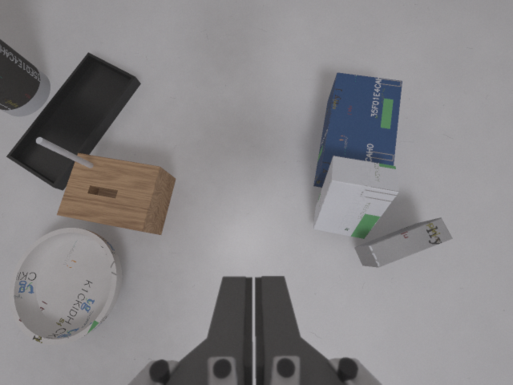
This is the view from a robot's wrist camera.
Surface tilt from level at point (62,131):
0°
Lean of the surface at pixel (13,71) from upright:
0°
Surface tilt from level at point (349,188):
65°
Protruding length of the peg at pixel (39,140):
6 centimeters
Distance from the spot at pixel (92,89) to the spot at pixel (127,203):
17 centimeters
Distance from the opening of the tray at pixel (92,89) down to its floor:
1 centimeter
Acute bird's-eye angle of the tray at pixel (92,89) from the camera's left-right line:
60°
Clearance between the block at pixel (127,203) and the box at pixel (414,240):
19 centimeters
